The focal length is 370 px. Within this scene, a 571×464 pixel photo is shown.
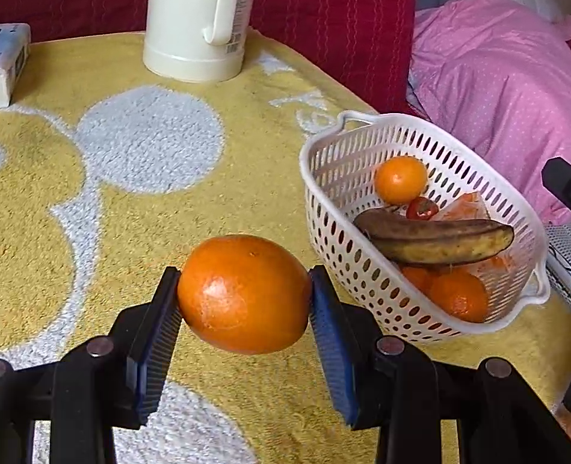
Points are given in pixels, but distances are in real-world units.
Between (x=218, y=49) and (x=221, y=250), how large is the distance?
1.115 feet

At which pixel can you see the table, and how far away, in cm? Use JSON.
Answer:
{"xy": [20, 218], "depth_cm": 21.1}

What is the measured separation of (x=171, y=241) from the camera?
0.775 feet

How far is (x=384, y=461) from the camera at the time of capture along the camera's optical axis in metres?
0.056

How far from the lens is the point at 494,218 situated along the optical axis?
0.270m

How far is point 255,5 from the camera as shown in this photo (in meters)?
0.823

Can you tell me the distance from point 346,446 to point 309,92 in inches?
14.89

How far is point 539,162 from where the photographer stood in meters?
0.883

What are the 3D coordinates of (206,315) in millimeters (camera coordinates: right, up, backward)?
(-22, -24, -102)

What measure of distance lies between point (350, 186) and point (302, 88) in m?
0.202

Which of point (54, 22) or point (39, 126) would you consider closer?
point (39, 126)

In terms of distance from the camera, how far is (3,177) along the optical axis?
0.720 ft

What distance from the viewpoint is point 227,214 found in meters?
0.265

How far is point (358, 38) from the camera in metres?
1.004

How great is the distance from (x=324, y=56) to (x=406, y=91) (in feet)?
1.521

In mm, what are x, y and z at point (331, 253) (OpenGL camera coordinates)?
(28, -13, -223)

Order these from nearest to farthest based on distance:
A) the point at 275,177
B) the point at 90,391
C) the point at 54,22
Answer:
the point at 90,391 < the point at 275,177 < the point at 54,22

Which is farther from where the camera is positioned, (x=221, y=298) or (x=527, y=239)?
(x=527, y=239)

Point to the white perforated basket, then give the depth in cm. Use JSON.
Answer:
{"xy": [327, 206], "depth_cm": 18.9}
